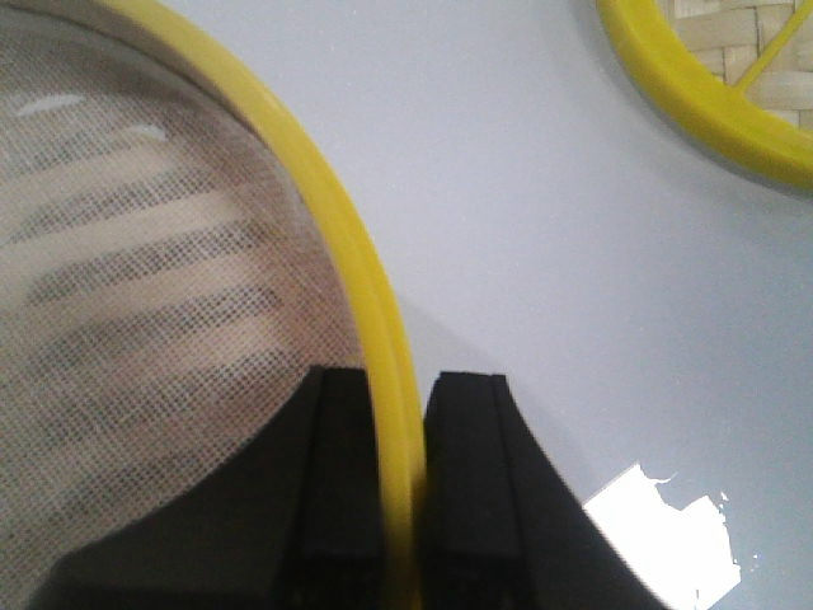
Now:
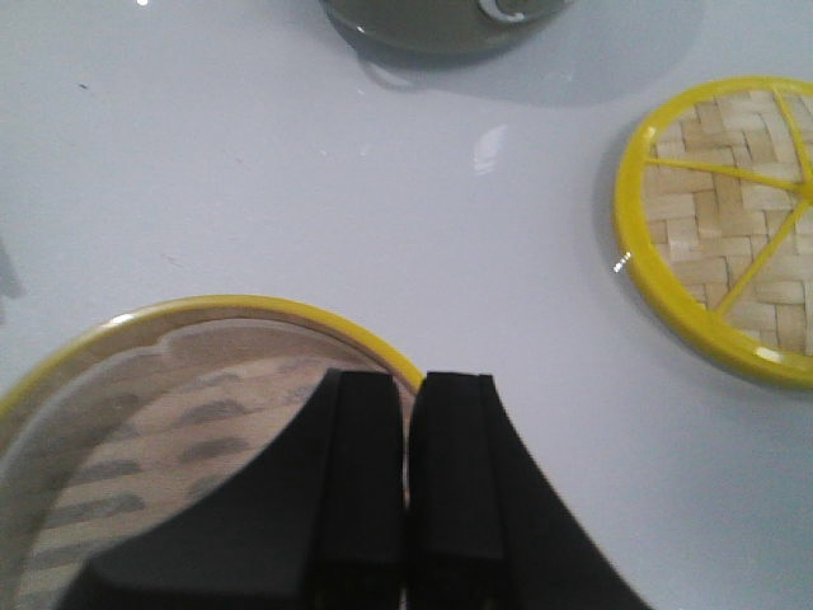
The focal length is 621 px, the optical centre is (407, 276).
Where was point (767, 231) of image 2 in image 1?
out of view
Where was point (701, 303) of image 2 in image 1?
[718, 75]
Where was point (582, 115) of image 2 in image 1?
out of view
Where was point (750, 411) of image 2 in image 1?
[772, 228]
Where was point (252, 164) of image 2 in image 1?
out of view
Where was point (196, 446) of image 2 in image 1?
out of view
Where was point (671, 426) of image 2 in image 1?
[664, 250]
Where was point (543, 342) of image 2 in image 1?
[490, 141]
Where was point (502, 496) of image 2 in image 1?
on the gripper
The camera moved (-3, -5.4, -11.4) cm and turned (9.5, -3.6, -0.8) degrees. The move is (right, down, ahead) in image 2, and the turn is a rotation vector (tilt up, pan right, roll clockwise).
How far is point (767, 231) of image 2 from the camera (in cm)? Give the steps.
Same point in image 1: out of view, so can't triangulate
Estimated depth: about 37.9 cm
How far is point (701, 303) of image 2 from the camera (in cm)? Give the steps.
Same point in image 1: (718, 75)
Lens distortion: small
Corrected for the turn = (718, 75) rotated by (-9.5, 3.6, 0.8) degrees = (757, 184)
Disparity in y = 184 - 303 = -119 px
Pixels from centre = 184 - 276 = -92 px
Depth = (focal length * move down - pixels from centre * move ahead) / disparity = (621 * (-5.4) - (-92) * (-11.4)) / (-119) = (-3353.4 - 1048.8) / (-119) = -4402.2 / (-119) = 37.0 cm
